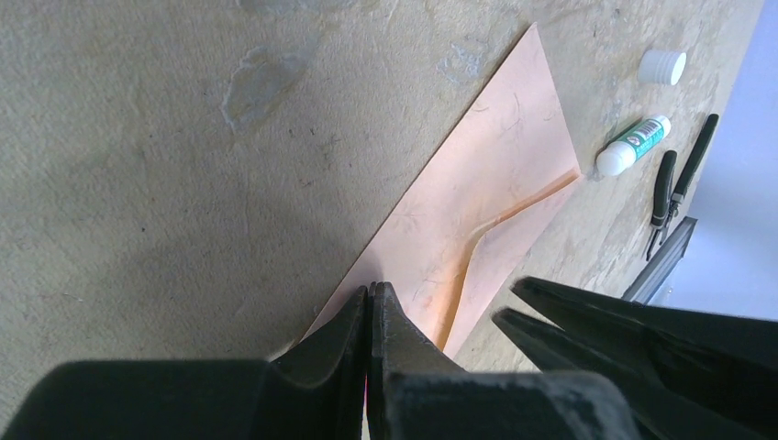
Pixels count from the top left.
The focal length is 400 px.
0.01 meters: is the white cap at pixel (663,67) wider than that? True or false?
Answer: true
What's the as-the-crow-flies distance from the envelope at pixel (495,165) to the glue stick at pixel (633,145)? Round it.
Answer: approximately 0.14 meters
